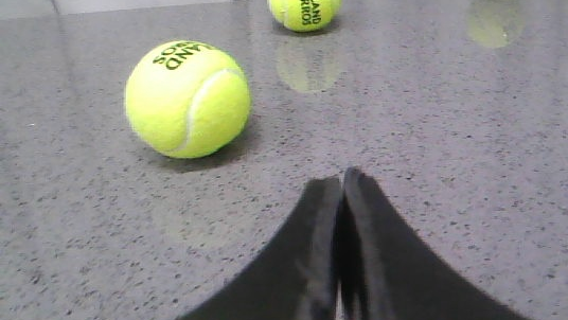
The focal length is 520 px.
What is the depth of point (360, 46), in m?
0.467
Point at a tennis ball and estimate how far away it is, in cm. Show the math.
Pixel: (187, 92)
Edges: (125, 99), (249, 99)
Apparent span = 249 - 125 = 124 px
Actual span ≈ 6.7 cm
Depth = focal length · actual span / apparent span = 520 · 6.7 / 124 = 28.1 cm
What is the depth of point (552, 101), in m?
0.352
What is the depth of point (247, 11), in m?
0.585
